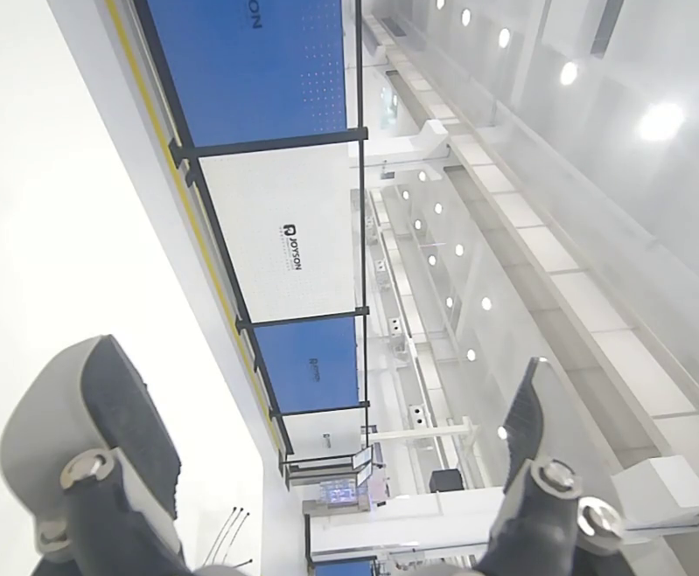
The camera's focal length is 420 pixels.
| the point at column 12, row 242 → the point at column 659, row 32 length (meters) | 3.90 |
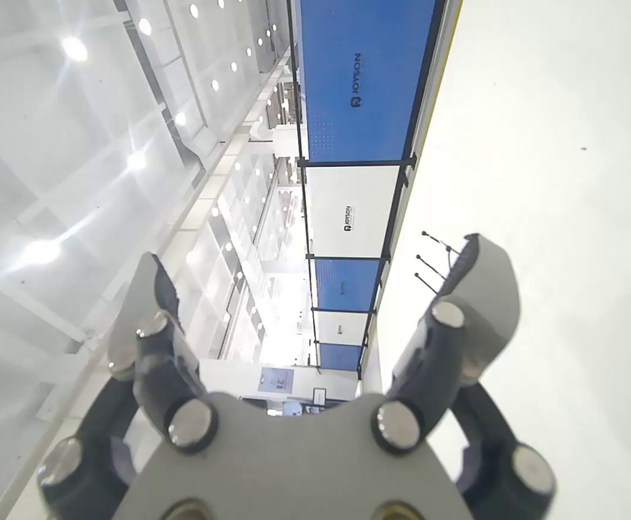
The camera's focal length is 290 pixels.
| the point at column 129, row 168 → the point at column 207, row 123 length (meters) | 1.90 |
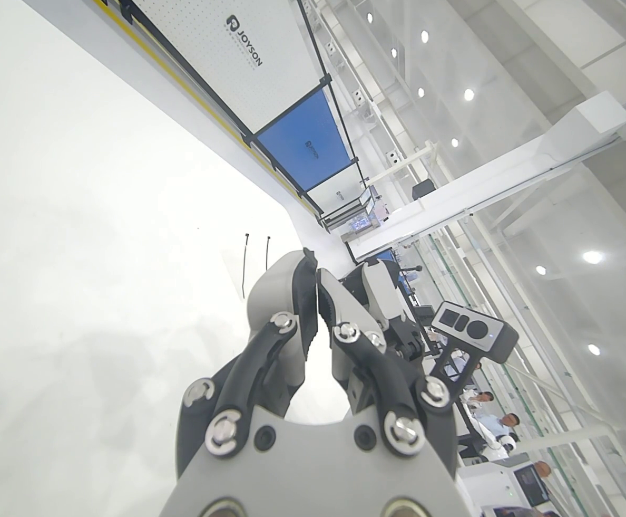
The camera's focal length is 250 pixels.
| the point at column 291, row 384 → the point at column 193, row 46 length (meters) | 2.29 |
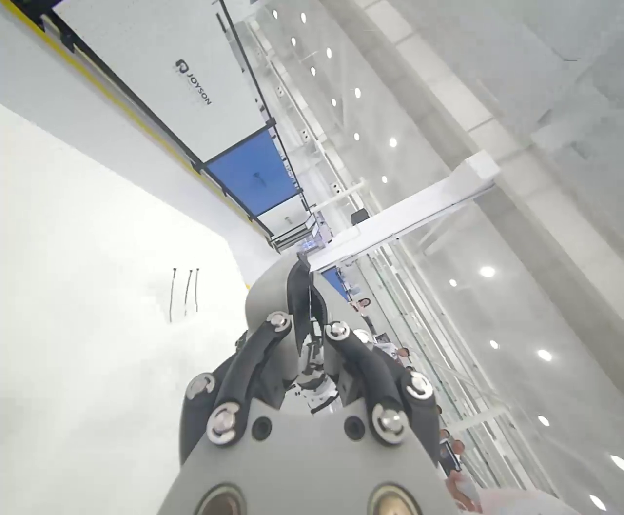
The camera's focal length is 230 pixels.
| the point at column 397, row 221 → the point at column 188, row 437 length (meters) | 3.64 |
